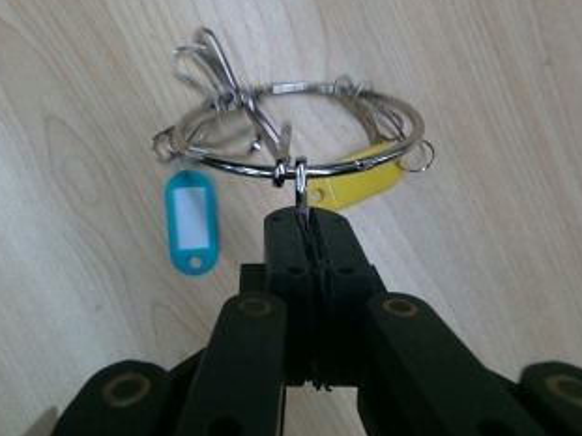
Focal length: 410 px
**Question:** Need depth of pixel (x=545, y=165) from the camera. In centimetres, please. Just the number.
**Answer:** 19.6

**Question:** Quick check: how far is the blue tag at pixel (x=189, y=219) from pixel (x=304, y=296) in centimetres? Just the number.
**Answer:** 10.8

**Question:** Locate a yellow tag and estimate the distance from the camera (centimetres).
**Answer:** (x=356, y=184), 18.6 cm

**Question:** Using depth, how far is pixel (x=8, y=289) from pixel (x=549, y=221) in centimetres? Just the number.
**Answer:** 25.4

